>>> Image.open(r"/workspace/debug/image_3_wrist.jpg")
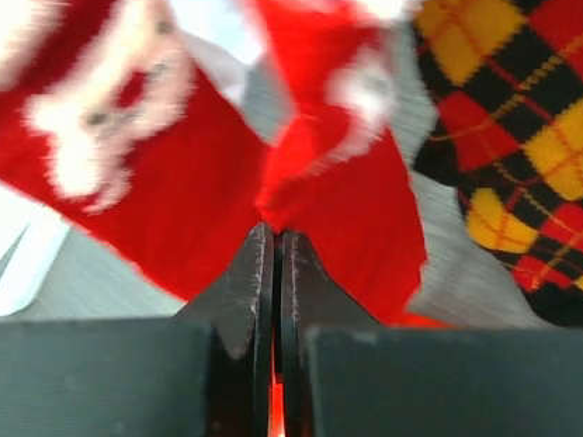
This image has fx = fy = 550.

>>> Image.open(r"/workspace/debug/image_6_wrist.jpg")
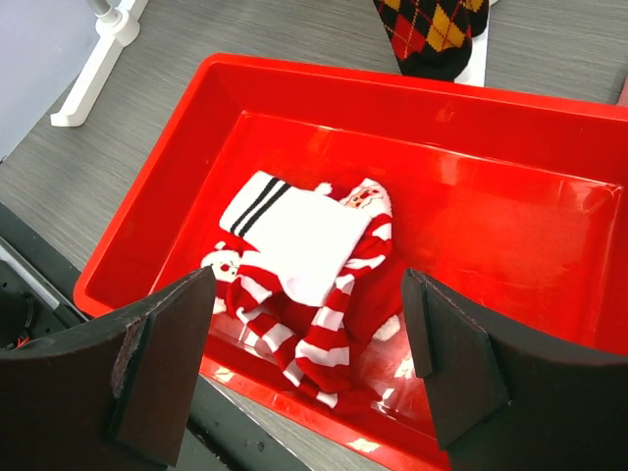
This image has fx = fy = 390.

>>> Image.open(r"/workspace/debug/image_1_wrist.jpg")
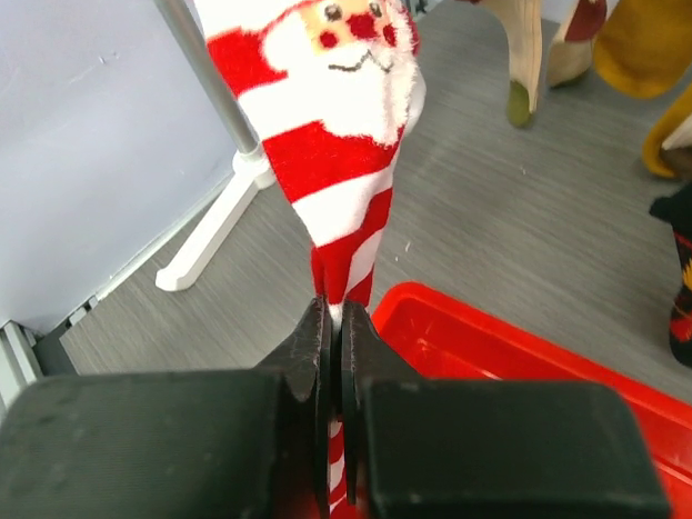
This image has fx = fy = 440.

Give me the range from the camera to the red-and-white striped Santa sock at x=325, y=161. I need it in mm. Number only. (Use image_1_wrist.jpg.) 110
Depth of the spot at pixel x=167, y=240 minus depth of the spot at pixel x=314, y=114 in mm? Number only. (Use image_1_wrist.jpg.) 430
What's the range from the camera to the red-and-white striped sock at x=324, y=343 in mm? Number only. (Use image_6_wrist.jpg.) 276
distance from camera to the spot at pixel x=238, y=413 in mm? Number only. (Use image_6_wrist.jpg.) 357
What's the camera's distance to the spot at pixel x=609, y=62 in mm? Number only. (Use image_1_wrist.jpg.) 400
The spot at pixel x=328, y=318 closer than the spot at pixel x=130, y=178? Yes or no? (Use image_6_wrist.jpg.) yes
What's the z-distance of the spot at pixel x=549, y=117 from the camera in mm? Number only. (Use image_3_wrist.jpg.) 168
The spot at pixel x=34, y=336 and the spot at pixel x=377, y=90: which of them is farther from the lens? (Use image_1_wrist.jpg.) spot at pixel x=34, y=336
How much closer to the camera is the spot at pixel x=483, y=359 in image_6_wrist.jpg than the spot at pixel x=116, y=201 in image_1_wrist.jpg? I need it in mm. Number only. 451
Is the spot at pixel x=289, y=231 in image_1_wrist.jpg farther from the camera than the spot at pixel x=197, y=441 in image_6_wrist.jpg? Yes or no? yes
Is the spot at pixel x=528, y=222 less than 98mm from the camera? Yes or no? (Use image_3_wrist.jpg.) no
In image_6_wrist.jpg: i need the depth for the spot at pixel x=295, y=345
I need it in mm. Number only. 292
